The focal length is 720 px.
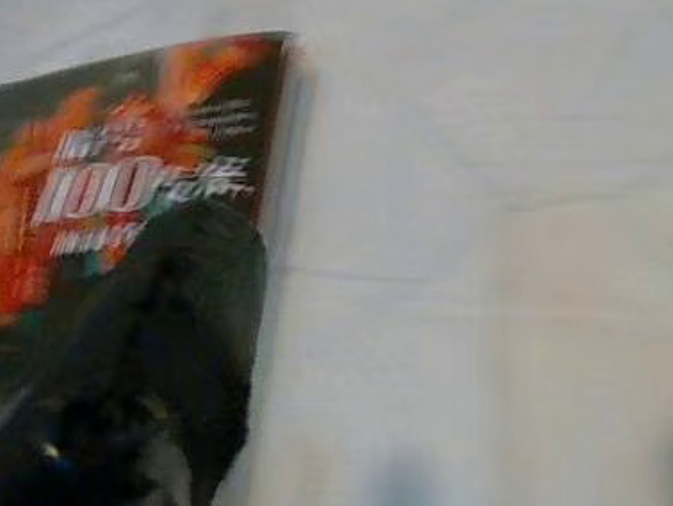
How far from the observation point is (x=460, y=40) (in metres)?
0.282

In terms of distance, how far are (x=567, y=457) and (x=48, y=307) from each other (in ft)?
0.537

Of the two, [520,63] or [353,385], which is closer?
[353,385]

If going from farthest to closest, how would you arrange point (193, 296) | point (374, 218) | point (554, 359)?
point (374, 218) > point (554, 359) > point (193, 296)

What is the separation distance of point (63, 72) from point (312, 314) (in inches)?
6.62

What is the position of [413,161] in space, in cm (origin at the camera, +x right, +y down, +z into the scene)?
(2.7, -3.2, 25.1)

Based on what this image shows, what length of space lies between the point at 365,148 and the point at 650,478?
14.3 cm

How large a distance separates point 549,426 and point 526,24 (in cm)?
16.4

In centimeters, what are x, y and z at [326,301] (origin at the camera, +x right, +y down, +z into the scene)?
(-0.2, 1.5, 22.8)

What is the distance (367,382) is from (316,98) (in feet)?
0.405

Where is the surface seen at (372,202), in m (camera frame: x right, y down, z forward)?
(0.013, -0.017, 0.245)

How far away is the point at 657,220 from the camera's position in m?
0.211

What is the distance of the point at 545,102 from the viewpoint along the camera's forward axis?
0.250 m

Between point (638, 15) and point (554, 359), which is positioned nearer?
point (554, 359)

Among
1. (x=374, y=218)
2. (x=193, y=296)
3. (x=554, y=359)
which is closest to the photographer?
(x=193, y=296)

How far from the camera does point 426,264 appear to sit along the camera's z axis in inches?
8.86

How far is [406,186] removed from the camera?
24.5cm

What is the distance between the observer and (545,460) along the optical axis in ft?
0.599

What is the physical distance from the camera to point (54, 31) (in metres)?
0.366

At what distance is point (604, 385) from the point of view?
188 millimetres

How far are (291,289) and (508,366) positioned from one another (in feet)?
0.240

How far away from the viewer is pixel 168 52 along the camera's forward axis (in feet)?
0.971

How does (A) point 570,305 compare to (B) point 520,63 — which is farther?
(B) point 520,63
